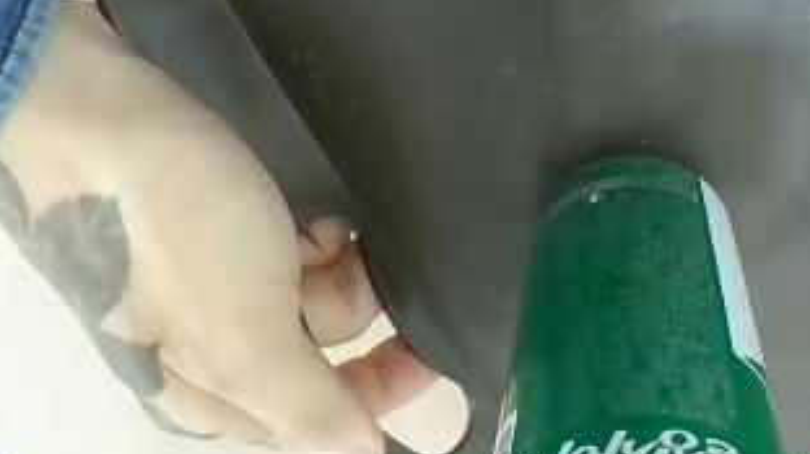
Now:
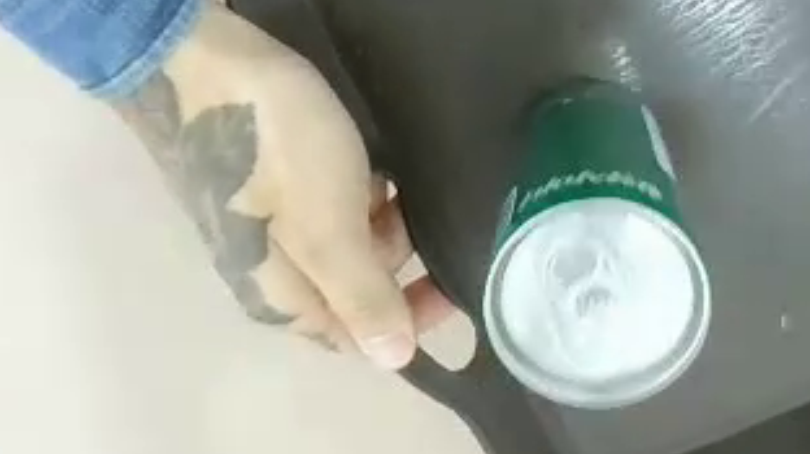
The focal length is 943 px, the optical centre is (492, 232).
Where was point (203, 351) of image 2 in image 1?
hidden
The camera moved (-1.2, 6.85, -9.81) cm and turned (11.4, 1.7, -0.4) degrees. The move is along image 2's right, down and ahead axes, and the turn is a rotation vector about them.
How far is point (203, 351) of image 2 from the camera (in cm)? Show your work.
Same point in image 1: hidden, so can't triangulate
Depth ≈ 57.9 cm
